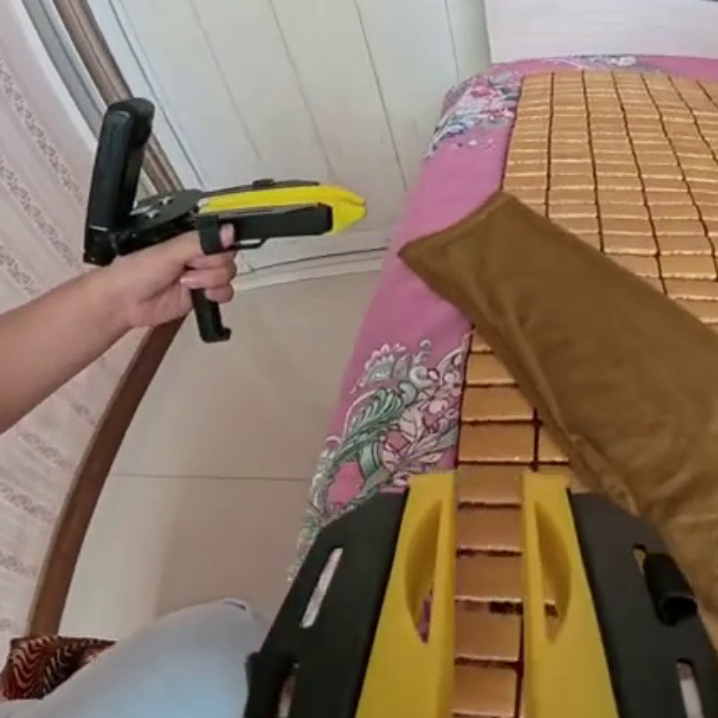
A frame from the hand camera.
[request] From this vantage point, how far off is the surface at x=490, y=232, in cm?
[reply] 35.0
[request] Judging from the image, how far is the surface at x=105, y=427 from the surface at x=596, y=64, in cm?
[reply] 139.9
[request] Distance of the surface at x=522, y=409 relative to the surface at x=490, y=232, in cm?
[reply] 16.3
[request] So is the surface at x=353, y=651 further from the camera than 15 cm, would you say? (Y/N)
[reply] N
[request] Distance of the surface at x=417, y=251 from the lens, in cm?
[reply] 36.6
